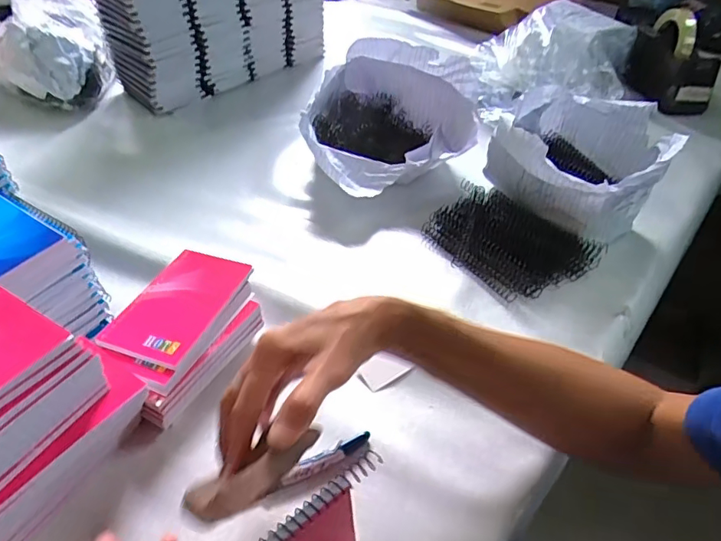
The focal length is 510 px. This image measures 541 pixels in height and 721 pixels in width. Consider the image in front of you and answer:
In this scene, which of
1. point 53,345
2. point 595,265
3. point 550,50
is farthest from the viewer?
point 550,50

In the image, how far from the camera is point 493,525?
1.252 feet

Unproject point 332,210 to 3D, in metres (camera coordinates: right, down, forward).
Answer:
(-0.035, -0.076, 0.646)

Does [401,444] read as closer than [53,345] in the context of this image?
No

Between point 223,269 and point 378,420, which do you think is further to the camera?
point 223,269

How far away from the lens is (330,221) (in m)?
0.649

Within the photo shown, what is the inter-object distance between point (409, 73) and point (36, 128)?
61.5cm

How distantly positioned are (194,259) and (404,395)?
0.818ft

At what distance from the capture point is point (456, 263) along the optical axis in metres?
0.609

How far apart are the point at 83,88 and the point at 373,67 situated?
1.666 feet

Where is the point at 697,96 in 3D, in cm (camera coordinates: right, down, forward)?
(62.6, -32.4, 94.5)

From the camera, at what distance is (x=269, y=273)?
1.932ft

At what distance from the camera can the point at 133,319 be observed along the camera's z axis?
452mm

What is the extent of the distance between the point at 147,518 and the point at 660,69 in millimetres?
1233

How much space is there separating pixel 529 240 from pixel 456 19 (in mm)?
852

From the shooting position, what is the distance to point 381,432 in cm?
43.8

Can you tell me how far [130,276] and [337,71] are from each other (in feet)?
1.446

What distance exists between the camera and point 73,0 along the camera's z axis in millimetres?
889

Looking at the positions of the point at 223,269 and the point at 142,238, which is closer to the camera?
the point at 223,269

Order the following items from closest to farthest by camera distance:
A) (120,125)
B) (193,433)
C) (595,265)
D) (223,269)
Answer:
(193,433) < (223,269) < (595,265) < (120,125)

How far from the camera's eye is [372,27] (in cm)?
142.8

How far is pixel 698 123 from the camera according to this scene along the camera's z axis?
96.7cm

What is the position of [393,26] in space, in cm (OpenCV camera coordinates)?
(8.8, -65.2, 135.9)
